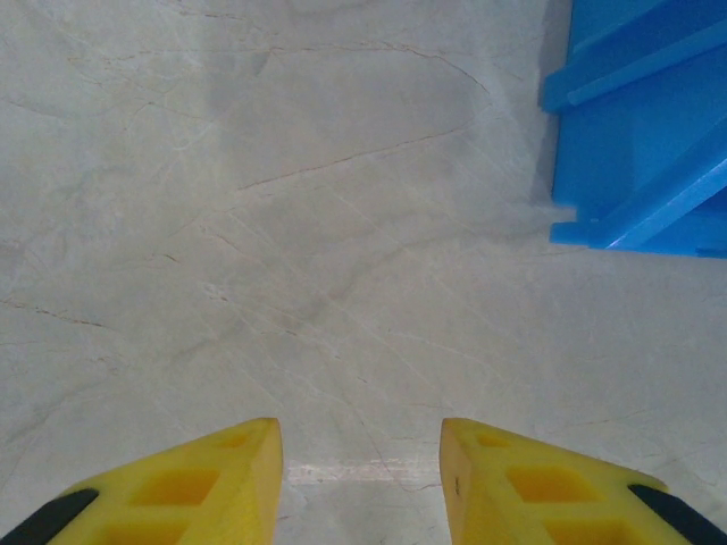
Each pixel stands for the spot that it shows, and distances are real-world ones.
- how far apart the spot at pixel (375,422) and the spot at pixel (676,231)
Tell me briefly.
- My estimate is 14.4 cm.
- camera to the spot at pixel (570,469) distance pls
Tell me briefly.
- 6.8 cm or so.
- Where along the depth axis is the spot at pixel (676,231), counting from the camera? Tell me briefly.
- Somewhere near 15.8 cm.
